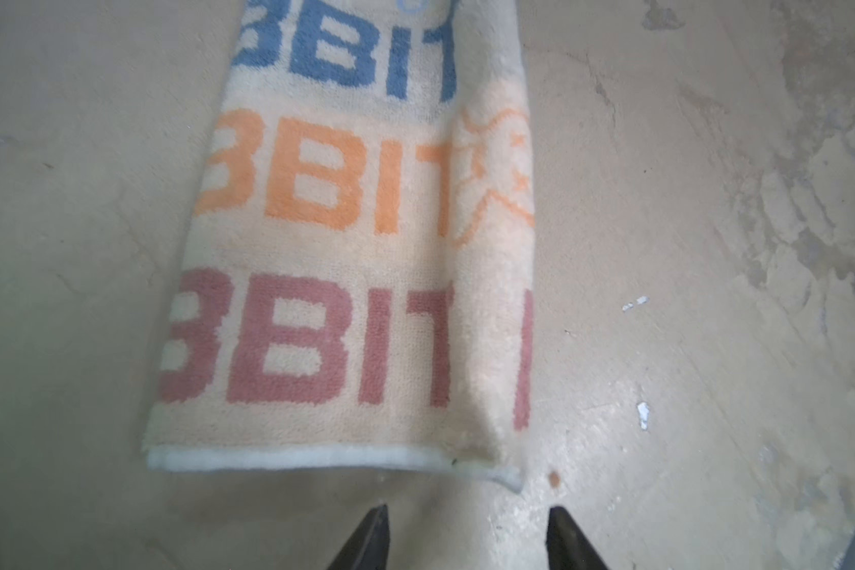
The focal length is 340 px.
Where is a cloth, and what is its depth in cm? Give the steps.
Pixel: (347, 349)
Edge pixels: (190, 226), (533, 246)
Size in pixels = sqrt((533 - 190)^2 + (246 - 226)^2) = 344 px
True size ≈ 12.8 cm
Distance from the camera = focal length * true size / size in pixels = 340 * 12.8 / 344 = 12.7 cm
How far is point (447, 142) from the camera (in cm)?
15.4
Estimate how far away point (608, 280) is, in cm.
17.4
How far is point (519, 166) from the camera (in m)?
0.135
